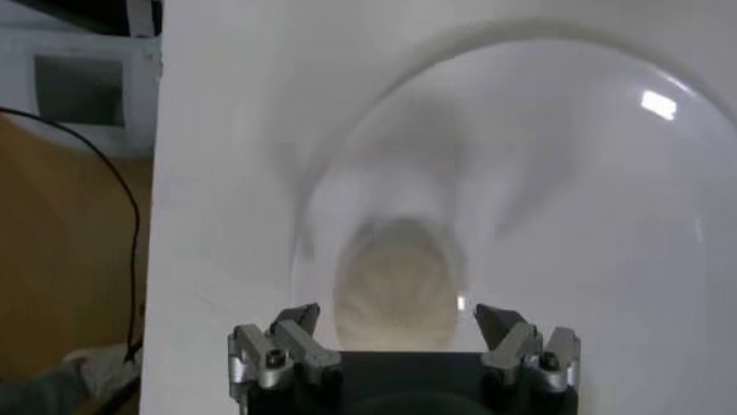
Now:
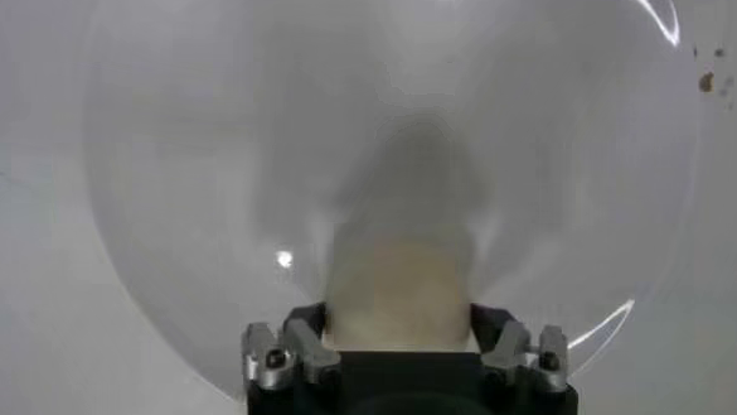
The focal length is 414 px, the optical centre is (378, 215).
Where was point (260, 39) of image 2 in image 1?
[419, 205]
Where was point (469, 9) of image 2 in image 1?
[589, 181]
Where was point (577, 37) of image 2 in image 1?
[680, 204]
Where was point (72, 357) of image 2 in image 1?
out of view
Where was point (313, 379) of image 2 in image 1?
on the gripper
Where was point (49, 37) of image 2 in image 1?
[257, 201]
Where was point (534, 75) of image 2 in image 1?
[642, 233]
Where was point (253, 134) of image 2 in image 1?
[410, 279]
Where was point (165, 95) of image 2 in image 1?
[345, 250]
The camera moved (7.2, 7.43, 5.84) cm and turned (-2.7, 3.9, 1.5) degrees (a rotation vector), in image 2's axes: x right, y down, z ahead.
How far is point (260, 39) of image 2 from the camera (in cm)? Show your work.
In image 1: (419, 205)
Lens distortion: small
With the camera's turn undone = (419, 205) rotated by (2.7, -3.9, -1.5) degrees = (390, 185)
Shift in y = 185 - 39 = 146 px
Pixels from centre = 185 - 215 = -30 px
Depth = (focal length * move down - pixels from centre * move ahead) / shift = (414 * 7.43 - (-30) * 5.84) / 146 = (3076.02 - (-175.2)) / 146 = 3251.22 / 146 = 22.3 cm
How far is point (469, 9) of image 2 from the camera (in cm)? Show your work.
In image 1: (589, 181)
Lens distortion: small
With the camera's turn undone = (589, 181) rotated by (2.7, -3.9, -1.5) degrees = (554, 158)
Shift in y = 158 - 9 = 149 px
Pixels from centre = 158 - 215 = -57 px
Depth = (focal length * move down - pixels from centre * move ahead) / shift = (414 * 7.43 - (-57) * 5.84) / 149 = (3076.02 - (-332.88)) / 149 = 3408.9 / 149 = 22.9 cm
